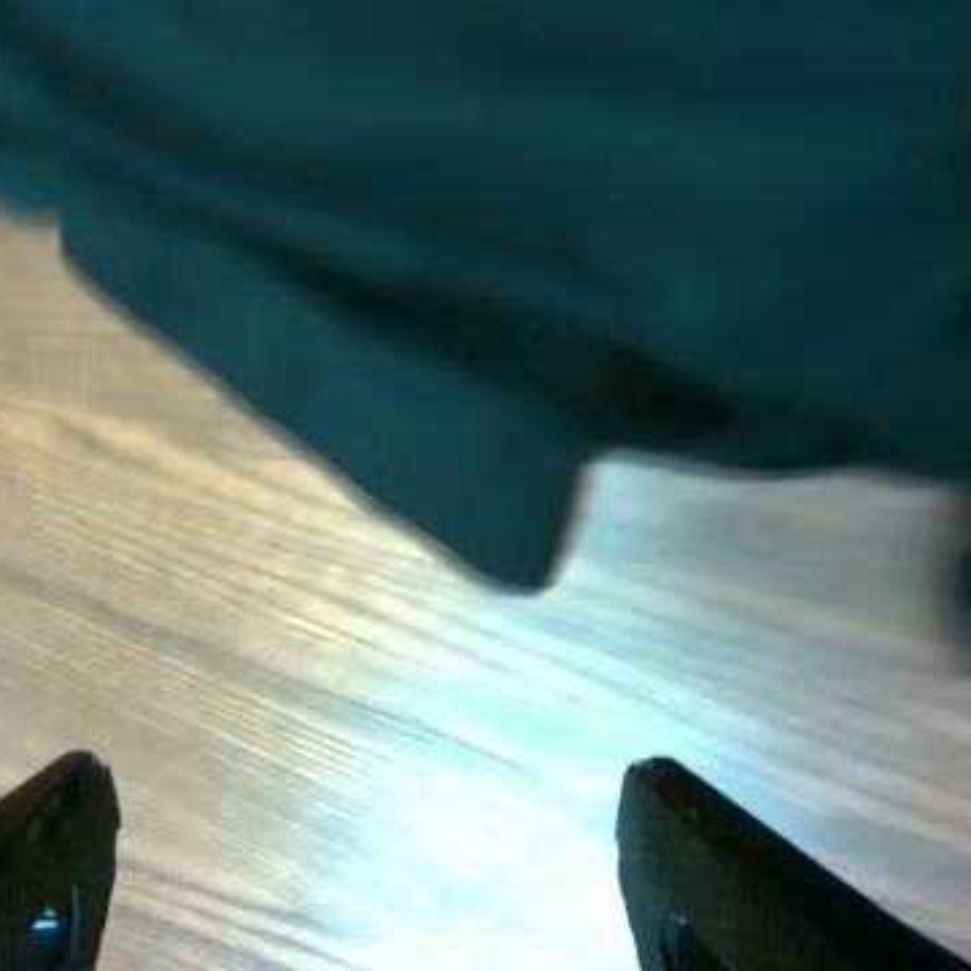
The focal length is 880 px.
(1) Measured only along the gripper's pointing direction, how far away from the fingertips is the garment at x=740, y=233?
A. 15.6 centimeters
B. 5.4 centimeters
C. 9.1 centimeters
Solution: A.
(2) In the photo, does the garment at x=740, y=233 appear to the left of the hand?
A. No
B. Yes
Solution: A.
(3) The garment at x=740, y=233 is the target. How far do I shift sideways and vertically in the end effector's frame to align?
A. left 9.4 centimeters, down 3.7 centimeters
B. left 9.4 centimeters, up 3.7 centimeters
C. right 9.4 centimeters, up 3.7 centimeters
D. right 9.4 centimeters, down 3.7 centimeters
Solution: C.
